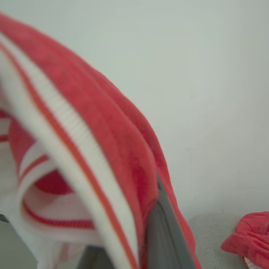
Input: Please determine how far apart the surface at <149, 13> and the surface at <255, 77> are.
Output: 11.7 inches
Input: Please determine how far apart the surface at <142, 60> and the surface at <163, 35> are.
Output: 3.0 inches
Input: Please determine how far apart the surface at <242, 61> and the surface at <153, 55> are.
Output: 8.5 inches
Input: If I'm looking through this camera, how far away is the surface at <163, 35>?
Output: 18.1 inches
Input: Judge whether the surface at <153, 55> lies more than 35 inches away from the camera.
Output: no
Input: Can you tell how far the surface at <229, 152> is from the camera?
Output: 19.1 inches
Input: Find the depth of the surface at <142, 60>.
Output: 19.0 inches
